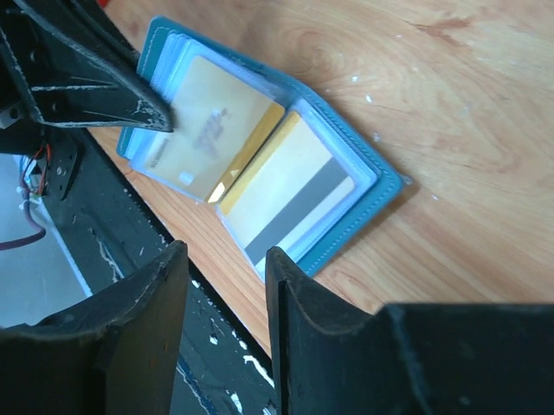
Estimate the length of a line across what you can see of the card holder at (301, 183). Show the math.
Physical size ≈ 14.4 cm
Edge pixels: (140, 58), (350, 238)
Size in pixels = √((350 − 140)² + (238 − 58)²) = 277 px
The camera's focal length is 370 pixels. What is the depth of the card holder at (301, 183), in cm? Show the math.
Depth = focal length × physical size ÷ size in pixels = 370 × 14.4 ÷ 277 = 19.2 cm
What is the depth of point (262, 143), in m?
0.216
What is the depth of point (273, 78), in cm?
20.4
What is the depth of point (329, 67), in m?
0.207
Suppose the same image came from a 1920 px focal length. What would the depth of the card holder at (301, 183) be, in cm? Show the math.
Depth = focal length × physical size ÷ size in pixels = 1920 × 14.4 ÷ 277 = 99.8 cm
